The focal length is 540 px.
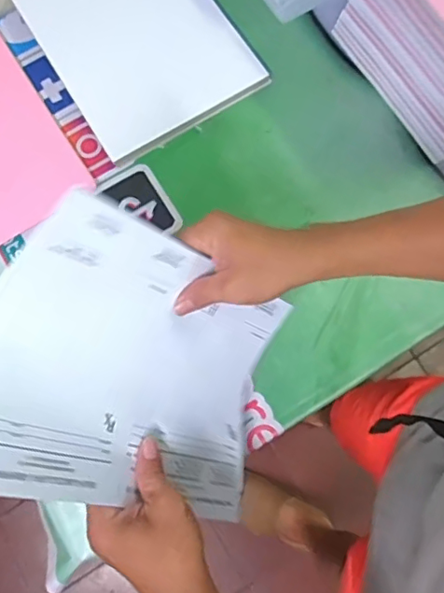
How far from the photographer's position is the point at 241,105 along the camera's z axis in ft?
2.123

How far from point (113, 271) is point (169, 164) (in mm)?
275

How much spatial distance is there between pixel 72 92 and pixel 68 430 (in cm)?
42.3

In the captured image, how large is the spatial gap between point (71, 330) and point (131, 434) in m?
0.109

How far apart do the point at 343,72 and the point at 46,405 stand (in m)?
0.531

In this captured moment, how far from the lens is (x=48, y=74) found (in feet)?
2.099

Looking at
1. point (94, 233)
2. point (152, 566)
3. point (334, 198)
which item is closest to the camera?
point (94, 233)

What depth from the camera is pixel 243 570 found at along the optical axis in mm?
1226

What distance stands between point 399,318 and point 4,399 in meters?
0.420

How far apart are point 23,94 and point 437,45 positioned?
0.469 m

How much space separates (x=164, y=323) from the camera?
0.454 m

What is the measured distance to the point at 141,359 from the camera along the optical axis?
448mm

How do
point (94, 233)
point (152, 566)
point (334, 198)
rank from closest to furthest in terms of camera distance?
point (94, 233) → point (152, 566) → point (334, 198)

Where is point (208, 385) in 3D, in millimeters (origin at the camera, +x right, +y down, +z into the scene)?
(-14, 82, 514)

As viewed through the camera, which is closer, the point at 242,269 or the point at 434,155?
the point at 242,269

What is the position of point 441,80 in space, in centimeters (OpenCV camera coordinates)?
(21.9, -21.7, 55.0)

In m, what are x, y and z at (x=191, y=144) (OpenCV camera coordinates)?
(-0.037, -0.181, 0.633)

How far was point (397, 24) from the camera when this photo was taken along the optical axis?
55.7 centimetres

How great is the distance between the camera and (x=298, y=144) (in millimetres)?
636

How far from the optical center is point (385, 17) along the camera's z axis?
567mm

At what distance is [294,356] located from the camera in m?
0.590

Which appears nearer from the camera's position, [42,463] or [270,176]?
[42,463]
